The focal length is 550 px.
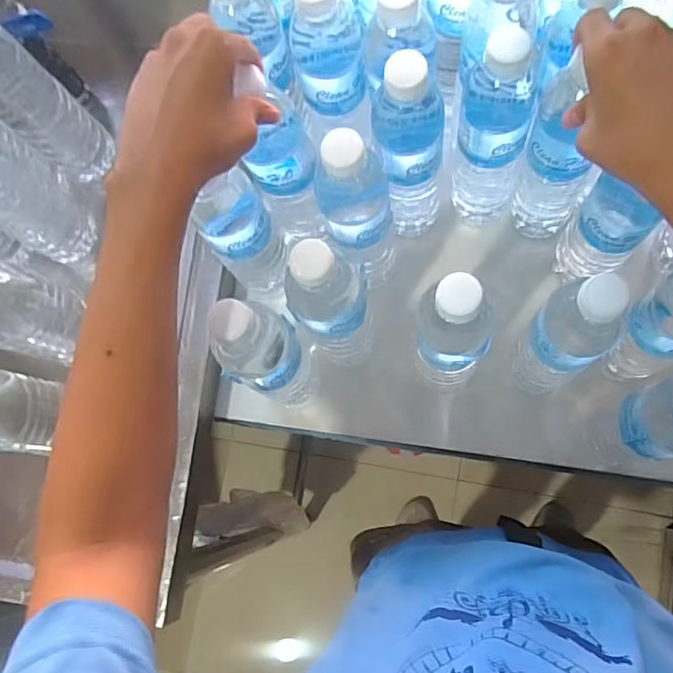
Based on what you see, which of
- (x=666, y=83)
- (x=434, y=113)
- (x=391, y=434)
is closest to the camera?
(x=666, y=83)

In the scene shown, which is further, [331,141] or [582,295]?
[331,141]

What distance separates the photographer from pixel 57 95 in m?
0.549

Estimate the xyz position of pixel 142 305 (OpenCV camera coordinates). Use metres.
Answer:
(-0.114, -0.014, 0.342)

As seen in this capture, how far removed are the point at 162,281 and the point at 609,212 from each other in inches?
13.43

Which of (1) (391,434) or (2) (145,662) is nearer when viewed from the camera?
(2) (145,662)

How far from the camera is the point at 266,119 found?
0.447 metres

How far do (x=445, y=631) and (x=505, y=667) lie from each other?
45 mm

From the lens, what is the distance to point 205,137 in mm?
375

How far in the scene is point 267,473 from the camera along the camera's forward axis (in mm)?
1433

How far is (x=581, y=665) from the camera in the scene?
292 mm

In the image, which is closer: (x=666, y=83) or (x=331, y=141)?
(x=666, y=83)

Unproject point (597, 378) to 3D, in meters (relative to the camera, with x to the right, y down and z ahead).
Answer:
(0.269, 0.047, 0.546)

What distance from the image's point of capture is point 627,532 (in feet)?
4.375

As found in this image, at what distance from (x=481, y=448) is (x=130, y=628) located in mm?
382

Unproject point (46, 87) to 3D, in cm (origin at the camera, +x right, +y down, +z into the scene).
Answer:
(-25.1, -20.9, 53.8)

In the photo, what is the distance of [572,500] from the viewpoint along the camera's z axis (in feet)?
4.358

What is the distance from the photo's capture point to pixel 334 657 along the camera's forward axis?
32.8 centimetres

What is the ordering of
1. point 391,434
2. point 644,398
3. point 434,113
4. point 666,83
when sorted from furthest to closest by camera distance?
point 391,434 > point 434,113 > point 644,398 > point 666,83

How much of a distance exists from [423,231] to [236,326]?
0.296 metres

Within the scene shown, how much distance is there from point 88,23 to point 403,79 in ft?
1.489

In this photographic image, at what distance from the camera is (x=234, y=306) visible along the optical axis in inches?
15.62

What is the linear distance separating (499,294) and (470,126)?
0.182 m
